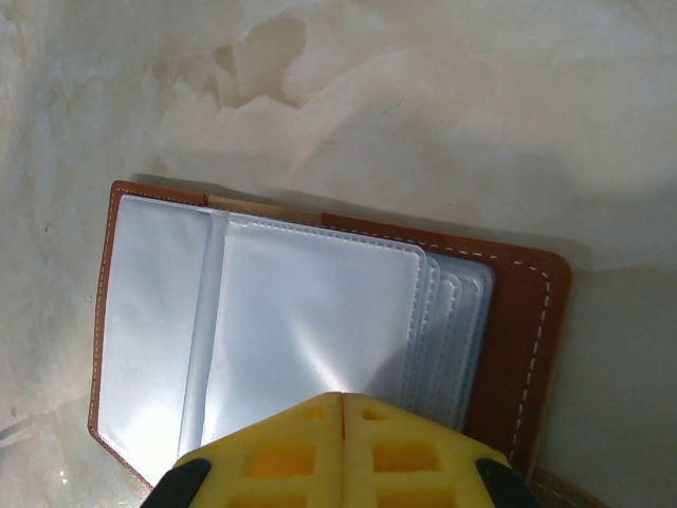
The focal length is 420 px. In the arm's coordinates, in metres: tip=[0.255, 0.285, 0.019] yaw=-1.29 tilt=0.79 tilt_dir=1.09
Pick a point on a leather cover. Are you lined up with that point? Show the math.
Leather cover: pixel (518, 359)
Spot straight below the gripper: (364, 405)
Gap right in the picture ≈ 0.036 m
Gap up in the picture ≈ 0.016 m
Picture right, in the arm's axes = (cos(yaw), sin(yaw)) = (cos(-1.29), sin(-1.29)) = (0.277, -0.961)
Picture up, in the arm's axes = (-sin(yaw), cos(yaw)) = (0.961, 0.277)
Move = gap right × picture right + gap up × picture up = 0.036 × (0.277, -0.961) + 0.016 × (0.961, 0.277) = (0.025, -0.030) m
Goal = tip + move = (0.255, 0.285) + (0.025, -0.030) = (0.280, 0.255) m
Distance to move = √(0.025² + (-0.030)²) = 0.039 m
Lined up (within 0.02 m)? 0.039 ≥ 0.02, so no
